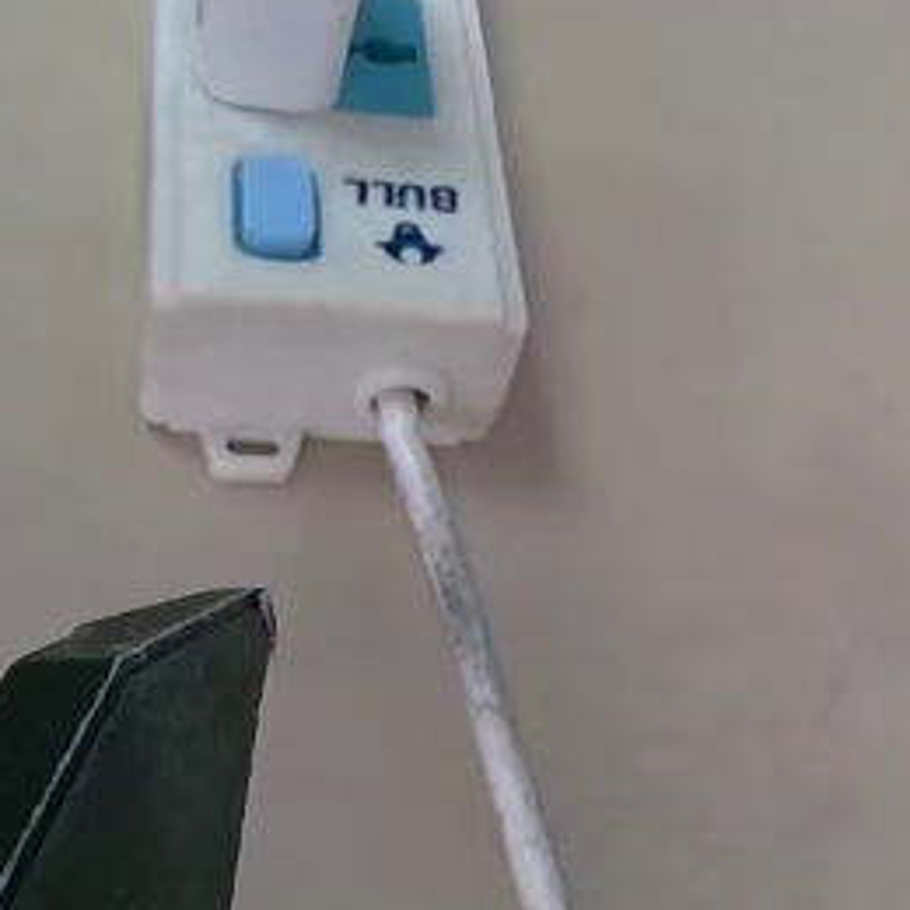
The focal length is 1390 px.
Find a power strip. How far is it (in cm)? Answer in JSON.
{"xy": [330, 250], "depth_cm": 21.2}
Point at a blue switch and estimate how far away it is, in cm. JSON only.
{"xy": [274, 183], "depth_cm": 21.1}
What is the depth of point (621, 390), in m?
0.273
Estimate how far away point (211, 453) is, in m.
0.229
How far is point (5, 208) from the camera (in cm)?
24.6
